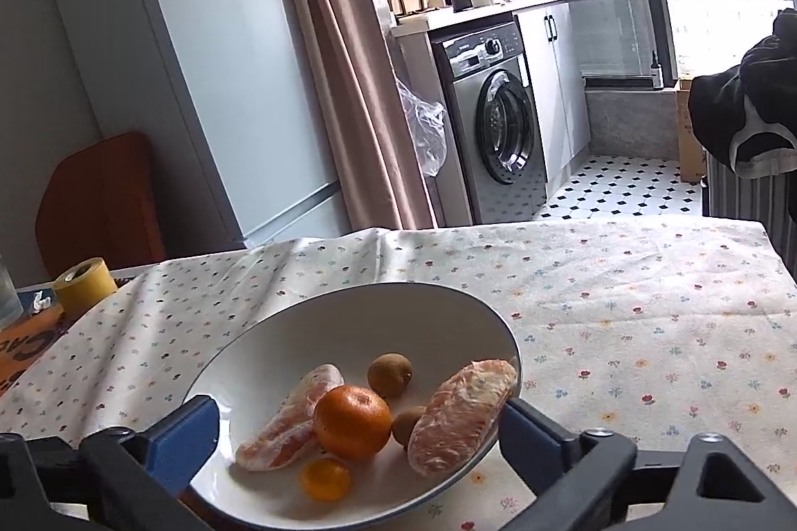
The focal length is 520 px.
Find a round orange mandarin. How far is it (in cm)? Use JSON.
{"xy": [353, 422], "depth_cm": 26.4}
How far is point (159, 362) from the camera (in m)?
0.441
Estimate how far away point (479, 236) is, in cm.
49.1
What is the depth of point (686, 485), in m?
0.064
